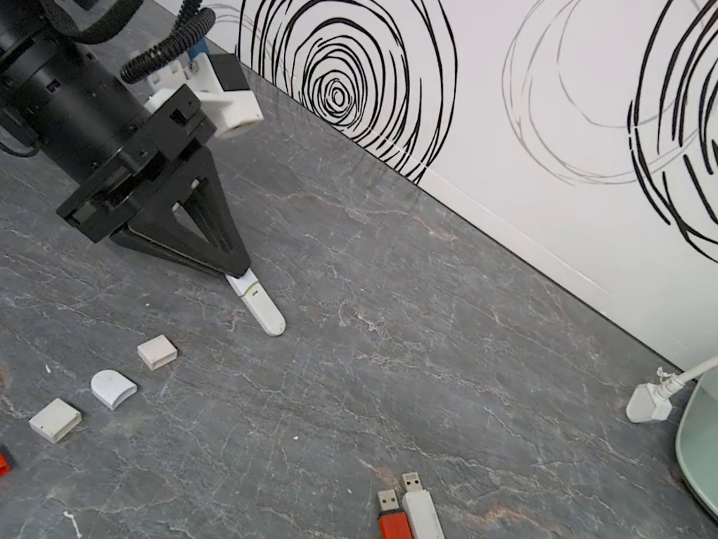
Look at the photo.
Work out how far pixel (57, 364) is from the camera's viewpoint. 0.289 m.
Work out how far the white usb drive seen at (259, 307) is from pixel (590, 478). 0.285 m.
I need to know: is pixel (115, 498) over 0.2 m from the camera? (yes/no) Yes.
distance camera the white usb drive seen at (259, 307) 0.350 m.
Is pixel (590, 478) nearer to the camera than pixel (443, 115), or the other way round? Pixel (590, 478).
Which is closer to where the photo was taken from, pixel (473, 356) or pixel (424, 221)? Pixel (473, 356).
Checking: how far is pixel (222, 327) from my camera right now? 0.345 m.
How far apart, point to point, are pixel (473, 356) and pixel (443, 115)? 0.299 m.
